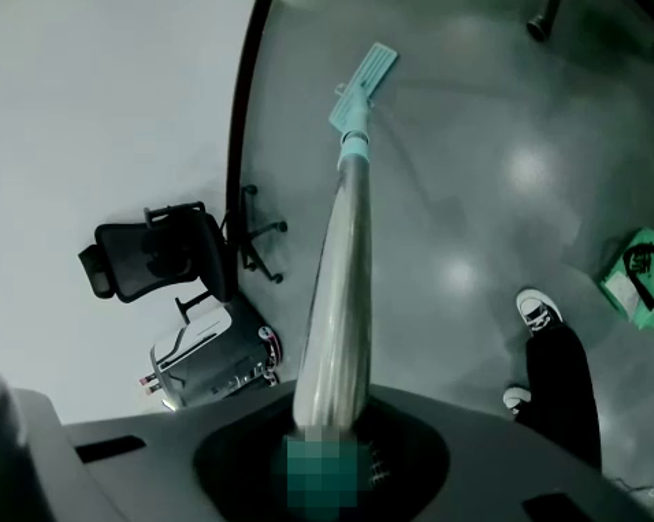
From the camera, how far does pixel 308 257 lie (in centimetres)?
119.7

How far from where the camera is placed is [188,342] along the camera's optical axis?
1563mm

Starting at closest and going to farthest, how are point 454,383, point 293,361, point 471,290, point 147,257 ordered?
point 471,290 < point 454,383 < point 147,257 < point 293,361

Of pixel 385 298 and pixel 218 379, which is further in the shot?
pixel 218 379

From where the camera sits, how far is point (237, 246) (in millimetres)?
1396

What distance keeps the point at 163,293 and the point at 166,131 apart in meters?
1.233

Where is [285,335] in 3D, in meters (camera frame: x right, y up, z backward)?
(-0.367, -0.649, -1.712)

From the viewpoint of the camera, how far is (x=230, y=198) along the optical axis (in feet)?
4.951

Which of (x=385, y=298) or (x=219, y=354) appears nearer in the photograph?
(x=385, y=298)

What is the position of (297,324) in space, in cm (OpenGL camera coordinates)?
(-22.5, -48.2, -151.0)

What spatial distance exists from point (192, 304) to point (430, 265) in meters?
1.368

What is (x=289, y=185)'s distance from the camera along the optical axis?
1136mm

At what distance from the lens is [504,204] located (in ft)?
1.642

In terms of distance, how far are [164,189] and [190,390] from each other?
151.3cm

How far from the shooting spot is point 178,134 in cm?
100.9

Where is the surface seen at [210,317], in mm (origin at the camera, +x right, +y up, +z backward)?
(-1138, -539, -1805)

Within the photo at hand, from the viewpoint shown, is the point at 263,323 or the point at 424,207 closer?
the point at 424,207

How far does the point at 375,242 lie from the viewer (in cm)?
86.2

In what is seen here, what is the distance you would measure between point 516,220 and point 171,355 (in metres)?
2.319

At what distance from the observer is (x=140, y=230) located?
41.24 inches

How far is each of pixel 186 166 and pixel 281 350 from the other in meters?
1.717

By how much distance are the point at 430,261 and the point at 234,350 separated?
1.718 metres

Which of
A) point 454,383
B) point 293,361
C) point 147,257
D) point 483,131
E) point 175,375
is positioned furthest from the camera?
point 293,361
